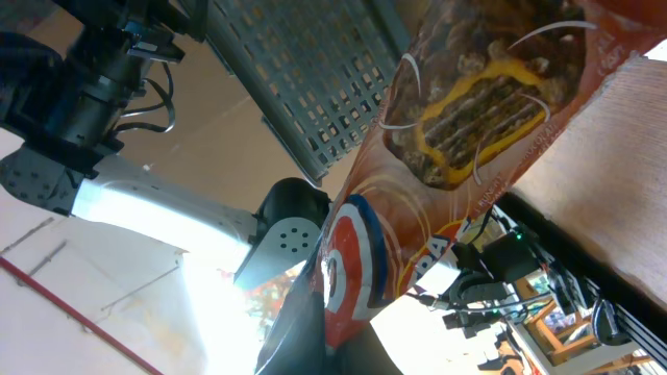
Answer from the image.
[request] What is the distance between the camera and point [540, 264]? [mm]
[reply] Depth: 476 mm.
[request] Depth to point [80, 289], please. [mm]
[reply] The depth is 2949 mm.
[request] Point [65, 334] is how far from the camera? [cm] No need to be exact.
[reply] Approximately 258 cm.
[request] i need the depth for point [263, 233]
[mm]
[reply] Roughly 390 mm.
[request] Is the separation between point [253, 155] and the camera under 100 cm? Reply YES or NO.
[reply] NO
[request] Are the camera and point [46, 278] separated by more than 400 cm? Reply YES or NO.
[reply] NO
